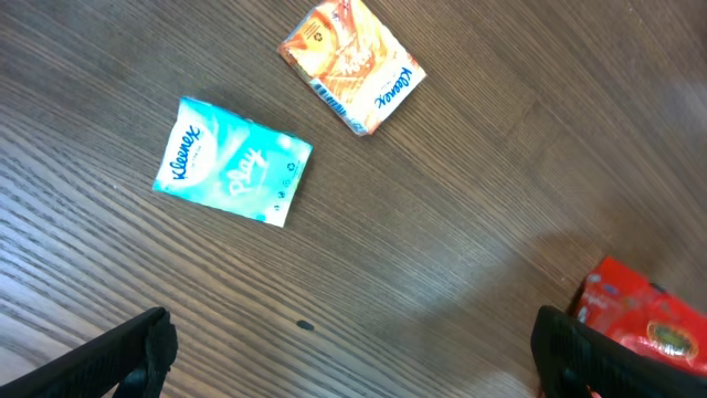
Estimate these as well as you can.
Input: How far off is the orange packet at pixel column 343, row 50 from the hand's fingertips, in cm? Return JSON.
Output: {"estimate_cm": 15.9}
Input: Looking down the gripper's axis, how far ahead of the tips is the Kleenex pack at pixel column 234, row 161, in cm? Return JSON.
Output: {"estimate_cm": 11.0}
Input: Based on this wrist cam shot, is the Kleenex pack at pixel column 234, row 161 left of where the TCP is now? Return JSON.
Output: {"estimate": true}
